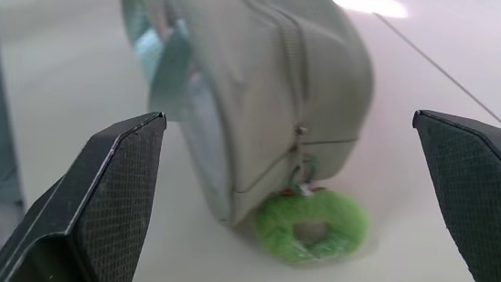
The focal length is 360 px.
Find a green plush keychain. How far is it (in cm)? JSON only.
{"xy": [304, 206], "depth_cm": 23.5}
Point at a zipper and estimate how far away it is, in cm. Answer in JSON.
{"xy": [293, 37], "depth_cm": 16.2}
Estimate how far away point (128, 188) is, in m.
0.07
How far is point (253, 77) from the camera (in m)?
0.16
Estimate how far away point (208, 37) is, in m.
0.16
